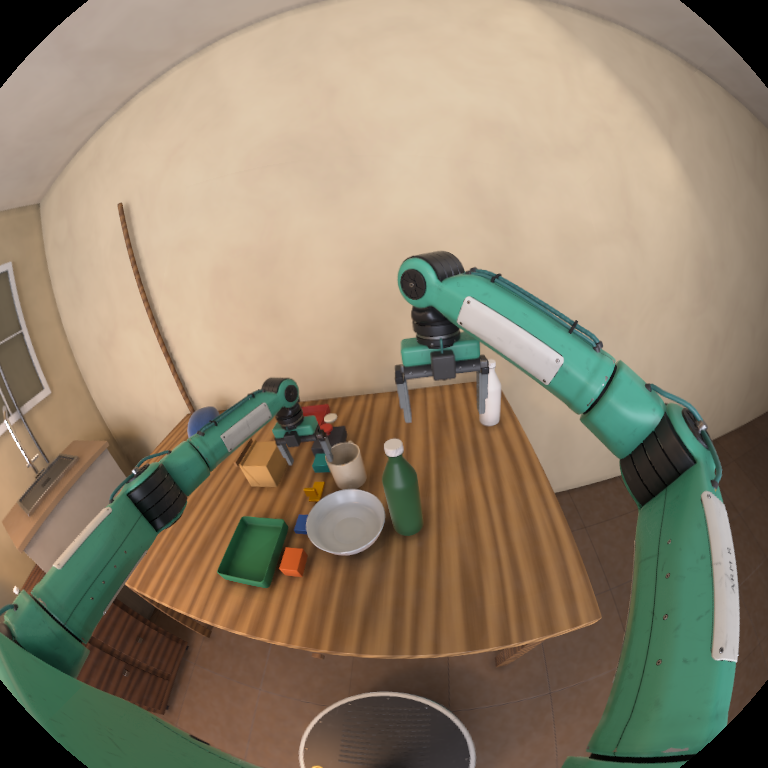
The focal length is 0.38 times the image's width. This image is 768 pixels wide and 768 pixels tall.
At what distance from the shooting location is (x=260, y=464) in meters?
0.786

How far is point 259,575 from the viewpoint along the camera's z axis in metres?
0.543

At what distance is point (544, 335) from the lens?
26.7 cm

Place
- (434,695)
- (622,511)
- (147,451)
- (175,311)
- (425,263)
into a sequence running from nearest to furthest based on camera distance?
(425,263), (434,695), (175,311), (622,511), (147,451)

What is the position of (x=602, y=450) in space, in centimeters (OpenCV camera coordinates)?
(127.4, 38.8, 134.1)

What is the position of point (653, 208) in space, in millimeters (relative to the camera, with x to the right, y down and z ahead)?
(1188, -774, 720)

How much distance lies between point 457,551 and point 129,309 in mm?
1769

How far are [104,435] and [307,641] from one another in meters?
2.290

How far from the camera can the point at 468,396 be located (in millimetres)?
1094

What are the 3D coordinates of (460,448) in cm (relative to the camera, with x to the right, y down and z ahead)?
(23.1, 19.5, 84.9)

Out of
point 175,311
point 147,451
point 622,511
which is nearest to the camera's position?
point 175,311

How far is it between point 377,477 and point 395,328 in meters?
0.566

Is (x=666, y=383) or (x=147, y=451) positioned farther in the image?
(x=147, y=451)

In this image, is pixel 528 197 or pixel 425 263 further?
pixel 528 197

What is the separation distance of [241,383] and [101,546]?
1.113 meters

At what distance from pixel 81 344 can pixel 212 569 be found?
190.0 cm

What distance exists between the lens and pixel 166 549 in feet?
1.965

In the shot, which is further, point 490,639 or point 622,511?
point 622,511

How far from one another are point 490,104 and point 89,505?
253.4 centimetres

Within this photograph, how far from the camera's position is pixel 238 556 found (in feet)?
1.941

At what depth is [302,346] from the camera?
115.6 cm

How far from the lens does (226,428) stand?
501 millimetres

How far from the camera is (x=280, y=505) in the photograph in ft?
2.458
